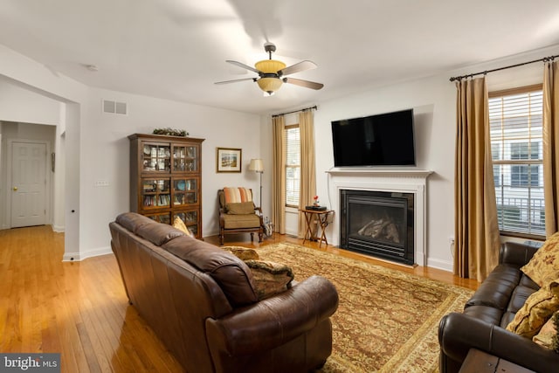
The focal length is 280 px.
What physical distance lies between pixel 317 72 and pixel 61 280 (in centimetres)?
415

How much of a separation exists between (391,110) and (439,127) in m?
0.75

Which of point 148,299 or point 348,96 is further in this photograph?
point 348,96

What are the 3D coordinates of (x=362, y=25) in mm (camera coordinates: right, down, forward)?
(757, -1475, 2607)

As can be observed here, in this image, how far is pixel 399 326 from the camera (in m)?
2.44

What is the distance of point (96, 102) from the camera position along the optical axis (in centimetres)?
452

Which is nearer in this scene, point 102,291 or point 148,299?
point 148,299

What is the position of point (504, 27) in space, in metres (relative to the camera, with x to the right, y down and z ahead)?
(2.09, -1.48, 2.64)

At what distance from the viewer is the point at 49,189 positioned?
7020mm

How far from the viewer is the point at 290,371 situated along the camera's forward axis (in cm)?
164

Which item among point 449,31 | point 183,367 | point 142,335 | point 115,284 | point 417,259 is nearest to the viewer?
point 183,367

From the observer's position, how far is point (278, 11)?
7.78 feet

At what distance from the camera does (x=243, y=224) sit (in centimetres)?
524

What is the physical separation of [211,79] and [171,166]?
1.72 meters

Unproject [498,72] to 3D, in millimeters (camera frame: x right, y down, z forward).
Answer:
(2625, -1363, 3410)

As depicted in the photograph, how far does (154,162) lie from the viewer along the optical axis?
15.8 ft

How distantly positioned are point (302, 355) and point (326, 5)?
8.36 feet

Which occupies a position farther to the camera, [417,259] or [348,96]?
[348,96]

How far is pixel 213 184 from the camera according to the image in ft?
19.4

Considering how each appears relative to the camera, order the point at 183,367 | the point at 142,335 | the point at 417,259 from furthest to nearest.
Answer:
1. the point at 417,259
2. the point at 142,335
3. the point at 183,367

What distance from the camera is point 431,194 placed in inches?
157

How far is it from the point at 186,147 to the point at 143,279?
343 centimetres

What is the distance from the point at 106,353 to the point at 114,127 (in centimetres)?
374
